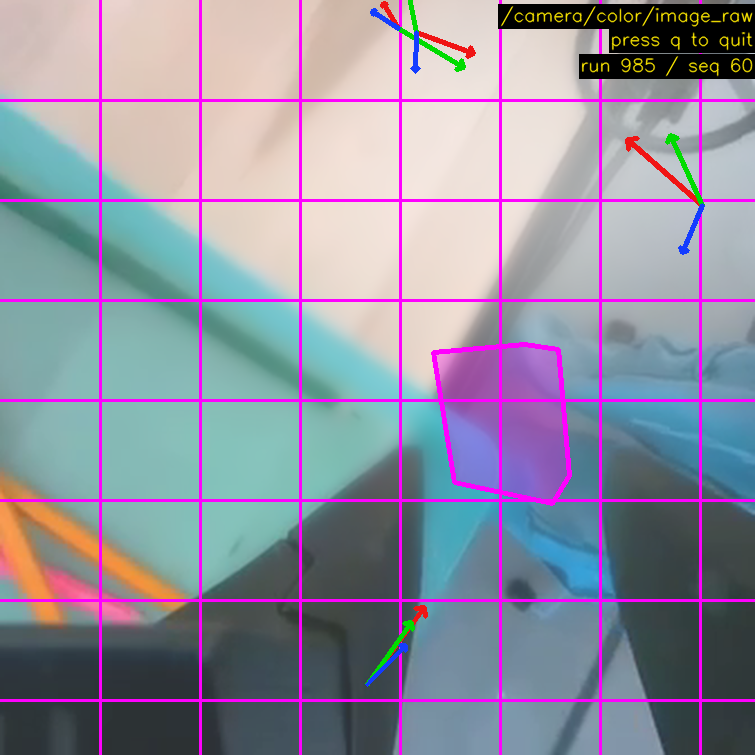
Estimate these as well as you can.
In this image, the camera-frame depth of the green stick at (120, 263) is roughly ten inches.
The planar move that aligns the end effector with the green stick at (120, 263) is five inches left and zero inches up.
